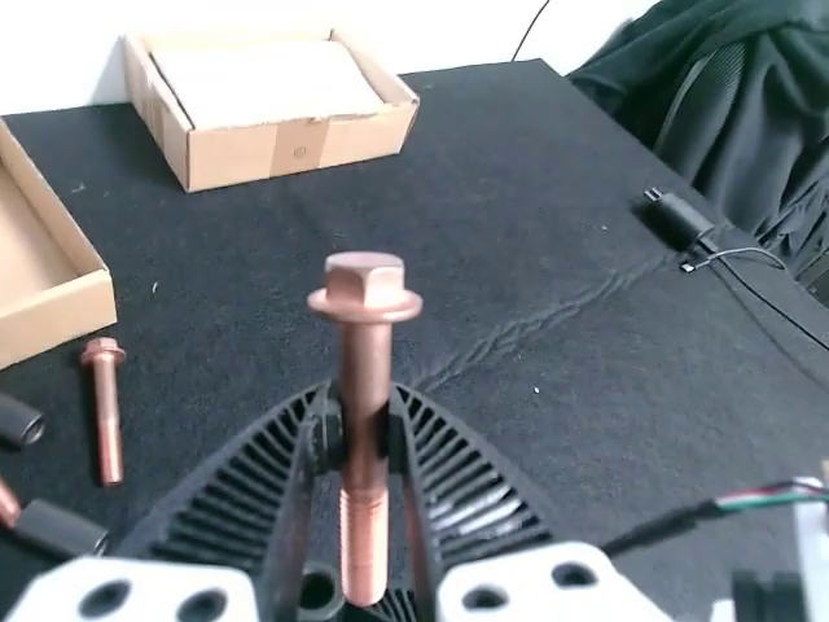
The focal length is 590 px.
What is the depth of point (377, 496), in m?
0.129
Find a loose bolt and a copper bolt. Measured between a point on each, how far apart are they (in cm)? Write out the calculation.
Loose bolt: pixel (104, 407), depth ≈ 26.6 cm
Copper bolt: pixel (363, 376), depth ≈ 11.8 cm
Offset in the image plane ≈ 13.0 cm
Depth offset = 26.6 - 11.8 = 14.8 cm
Distance = √(offset in the image plane² + depth offset²) = √(13.0² + 14.8²) = 19.7 cm
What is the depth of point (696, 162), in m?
0.693
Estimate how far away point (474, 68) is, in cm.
55.9
